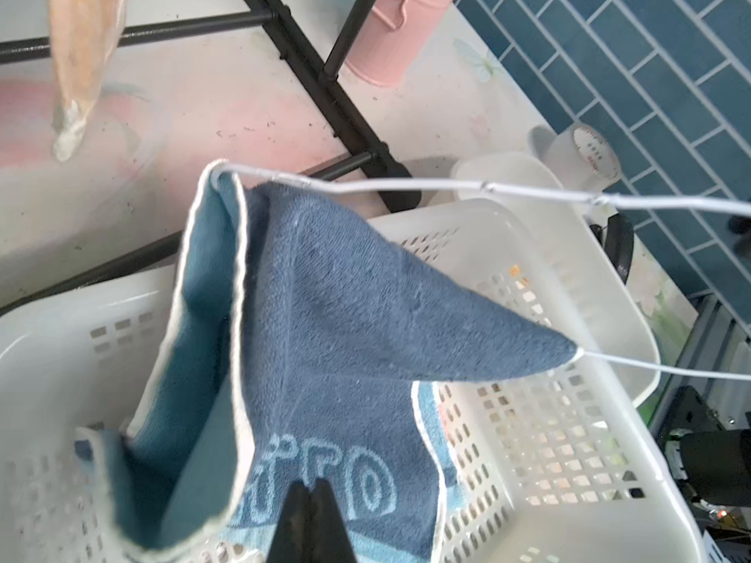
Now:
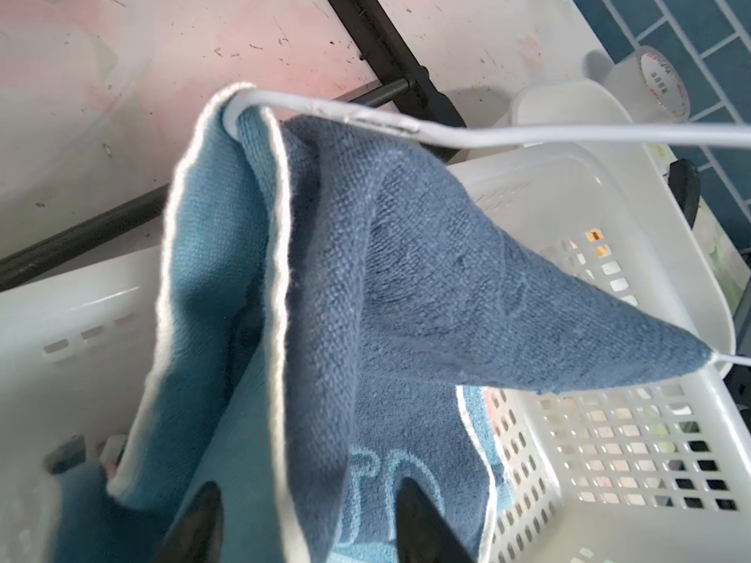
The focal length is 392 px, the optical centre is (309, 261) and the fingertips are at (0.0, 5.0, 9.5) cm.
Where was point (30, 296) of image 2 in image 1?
[82, 295]
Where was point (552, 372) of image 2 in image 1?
[454, 359]
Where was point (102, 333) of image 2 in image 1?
[129, 326]
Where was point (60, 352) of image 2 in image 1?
[100, 338]
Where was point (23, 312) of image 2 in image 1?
[78, 305]
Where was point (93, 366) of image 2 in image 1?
[119, 353]
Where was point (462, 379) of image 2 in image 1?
[396, 372]
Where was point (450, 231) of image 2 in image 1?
[361, 252]
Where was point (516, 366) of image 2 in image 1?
[425, 354]
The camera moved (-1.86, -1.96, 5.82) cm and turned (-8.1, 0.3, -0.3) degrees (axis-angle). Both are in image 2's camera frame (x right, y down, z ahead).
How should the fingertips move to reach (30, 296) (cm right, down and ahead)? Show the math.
In image 1: (82, 295)
Lens distortion: small
With the camera's turn undone = (82, 295) rotated by (8.1, -0.3, 0.3) degrees = (80, 238)
Disparity in y = 238 - 296 = -58 px
Pixels from centre = 238 - 261 = -23 px
Depth = (focal length * move down - pixels from centre * move ahead) / disparity = (392 * (-1.96) - (-23) * 5.82) / (-58) = (-768.32 - (-133.86)) / (-58) = -634.46 / (-58) = 10.9 cm
Right of the camera = (x - centre x) * depth / focal length = (30 - 309) * 10.9 / 392 = -7.8 cm
Down from the camera = (y - centre y) * depth / focal length = (296 - 261) * 10.9 / 392 = 1.0 cm
Offset = (right, down, depth) - fingertips = (-7.8, 1.0, 10.9) - (0.0, 5.0, 9.5) = (-7.8, -4.0, 1.4) cm
Would closing now pinch that exact spot? no
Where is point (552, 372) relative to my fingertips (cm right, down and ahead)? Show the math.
In image 1: (454, 359)
Lens distortion: small
With the camera's turn undone = (454, 359) rotated by (8.1, -0.3, 0.3) degrees = (448, 302)
Disparity in x = 448 - 552 = -104 px
Pixels from centre = 448 - 309 = 139 px
Depth = (focal length * move right - pixels from centre * move ahead) / disparity = (392 * (-1.86) - 139 * 5.82) / (-104) = (-729.12 - 808.98) / (-104) = -1538.1 / (-104) = 14.8 cm
Right of the camera ~ 9.2 cm
Down from the camera ~ 3.9 cm
Offset = (right, down, depth) - fingertips = (9.2, 3.9, 14.8) - (0.0, 5.0, 9.5) = (9.2, -1.1, 5.3) cm
Would closing now pinch that exact spot? no
